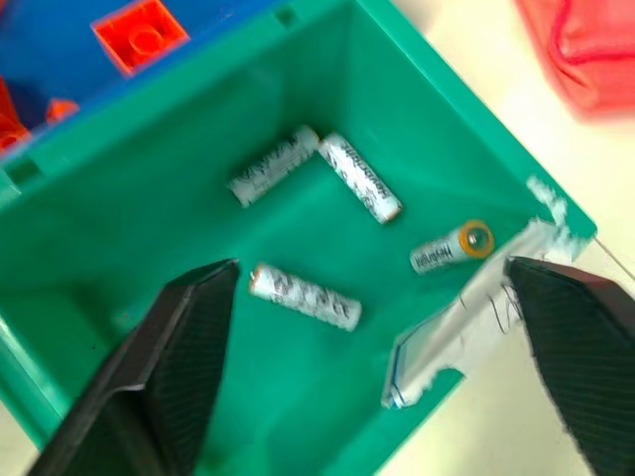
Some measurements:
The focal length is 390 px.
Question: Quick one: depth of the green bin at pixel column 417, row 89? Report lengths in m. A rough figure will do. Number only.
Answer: 0.14

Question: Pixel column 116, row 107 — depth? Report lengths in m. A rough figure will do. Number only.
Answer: 0.11

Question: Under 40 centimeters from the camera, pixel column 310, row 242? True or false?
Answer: true

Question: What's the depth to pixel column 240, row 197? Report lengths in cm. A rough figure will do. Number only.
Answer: 18

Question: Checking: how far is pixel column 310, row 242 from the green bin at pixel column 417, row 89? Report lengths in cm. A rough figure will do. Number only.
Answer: 9

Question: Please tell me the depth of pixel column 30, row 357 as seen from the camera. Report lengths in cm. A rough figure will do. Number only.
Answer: 11

